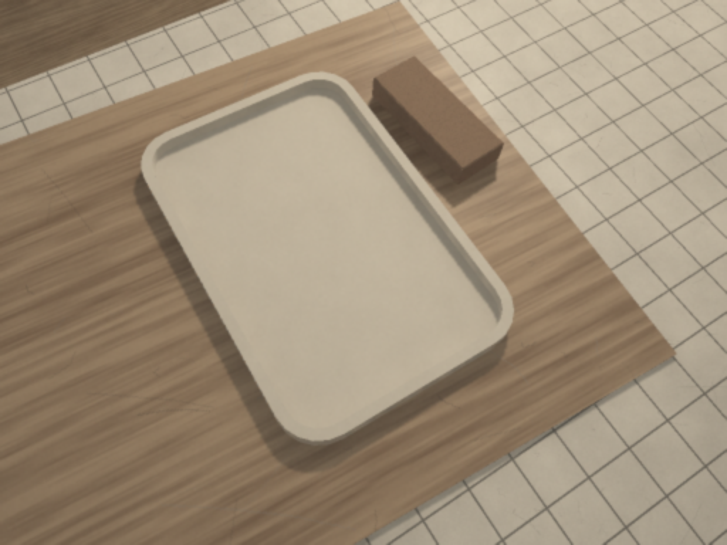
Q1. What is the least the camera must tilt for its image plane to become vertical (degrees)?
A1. About 64 degrees.

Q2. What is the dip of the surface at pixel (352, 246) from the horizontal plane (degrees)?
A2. About 0 degrees.

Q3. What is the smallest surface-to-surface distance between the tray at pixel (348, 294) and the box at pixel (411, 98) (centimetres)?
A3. About 1.2 cm.

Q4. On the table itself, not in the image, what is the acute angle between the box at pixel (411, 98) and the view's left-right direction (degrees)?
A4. About 53 degrees.

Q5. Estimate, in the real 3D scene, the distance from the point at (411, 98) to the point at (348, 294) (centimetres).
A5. About 12.9 cm.

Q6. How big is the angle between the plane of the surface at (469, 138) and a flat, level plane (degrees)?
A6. About 0 degrees.

